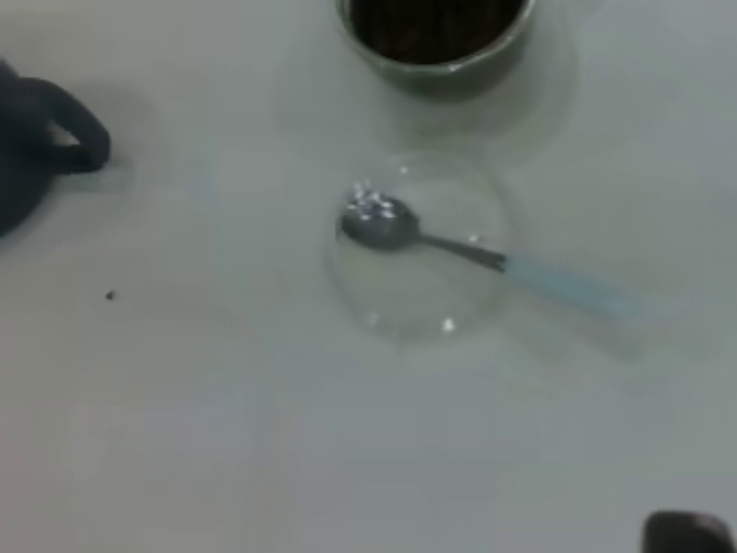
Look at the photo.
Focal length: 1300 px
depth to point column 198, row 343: 56.5 cm.
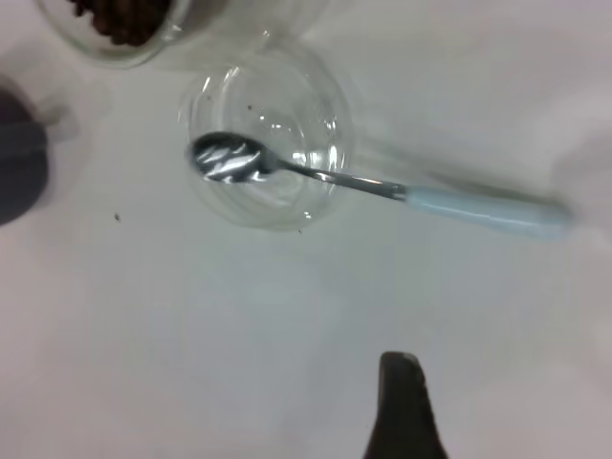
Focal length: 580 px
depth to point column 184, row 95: 30.5 cm.
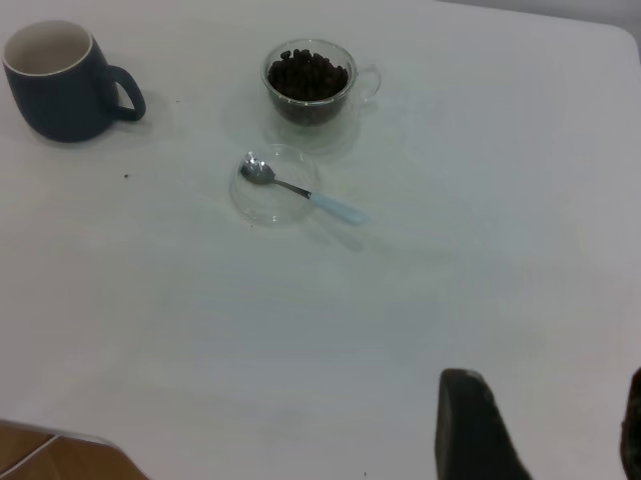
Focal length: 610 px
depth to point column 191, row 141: 60.7 cm.
